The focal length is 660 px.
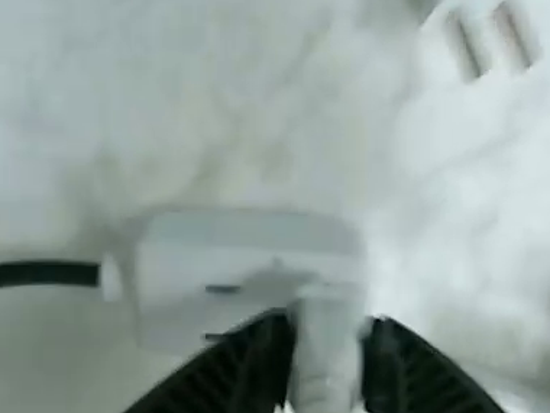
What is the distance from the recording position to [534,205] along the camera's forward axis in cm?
13.5

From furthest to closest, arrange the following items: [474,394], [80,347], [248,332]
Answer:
[80,347], [248,332], [474,394]

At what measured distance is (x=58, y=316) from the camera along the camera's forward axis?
0.148 m

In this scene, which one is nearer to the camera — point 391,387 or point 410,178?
point 391,387

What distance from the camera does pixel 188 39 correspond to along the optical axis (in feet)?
0.448

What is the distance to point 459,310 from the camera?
14.2 cm

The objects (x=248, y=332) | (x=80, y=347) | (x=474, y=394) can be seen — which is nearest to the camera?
(x=474, y=394)

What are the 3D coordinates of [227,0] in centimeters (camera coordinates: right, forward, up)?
(-0.9, 13.4, 4.1)

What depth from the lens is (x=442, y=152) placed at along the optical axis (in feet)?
0.444

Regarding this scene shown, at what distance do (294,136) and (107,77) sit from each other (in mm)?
40

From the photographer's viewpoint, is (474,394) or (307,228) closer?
(474,394)

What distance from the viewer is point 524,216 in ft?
0.447

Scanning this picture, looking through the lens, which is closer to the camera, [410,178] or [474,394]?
[474,394]

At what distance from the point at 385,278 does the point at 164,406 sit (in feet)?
0.191

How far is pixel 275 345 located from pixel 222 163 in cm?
4.1

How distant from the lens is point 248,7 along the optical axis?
0.441 ft

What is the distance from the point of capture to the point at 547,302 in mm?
140

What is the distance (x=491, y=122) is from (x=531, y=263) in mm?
32

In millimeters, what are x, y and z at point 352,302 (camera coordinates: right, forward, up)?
(16, 135, -20)

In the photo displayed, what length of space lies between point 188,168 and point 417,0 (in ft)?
0.189

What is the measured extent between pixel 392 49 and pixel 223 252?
0.177ft

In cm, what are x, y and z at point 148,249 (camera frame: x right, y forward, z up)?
(-2.6, 13.9, -0.9)

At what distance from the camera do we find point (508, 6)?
127mm
